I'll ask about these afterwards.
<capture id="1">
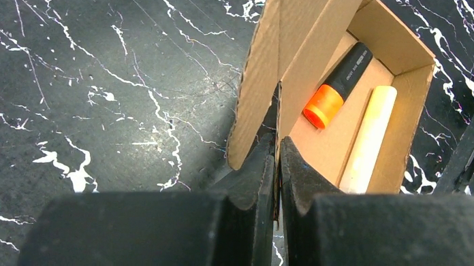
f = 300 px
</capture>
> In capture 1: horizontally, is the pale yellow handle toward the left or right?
Right.
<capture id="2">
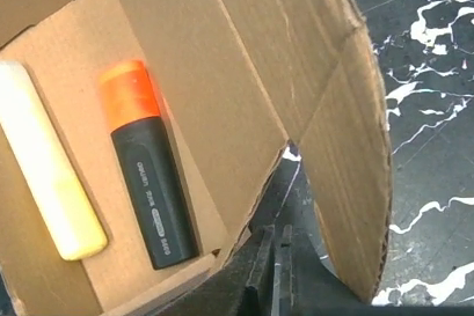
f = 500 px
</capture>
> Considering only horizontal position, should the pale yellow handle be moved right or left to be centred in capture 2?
Right.
